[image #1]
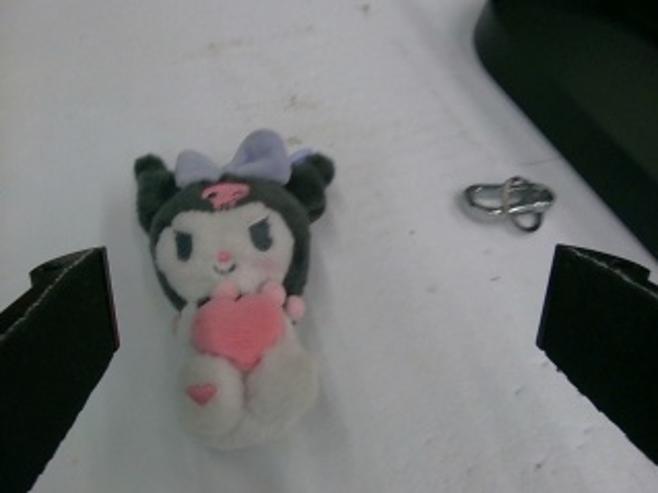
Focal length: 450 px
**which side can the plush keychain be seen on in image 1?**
left

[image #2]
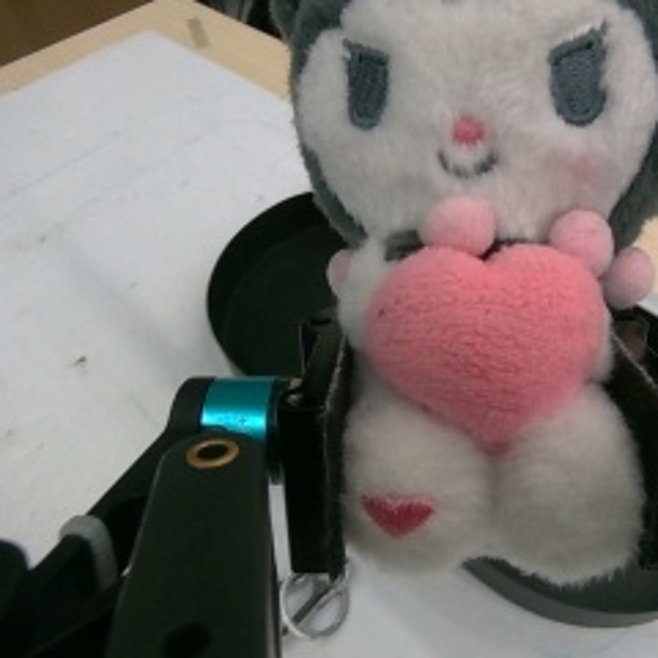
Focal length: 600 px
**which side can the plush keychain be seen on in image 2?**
right

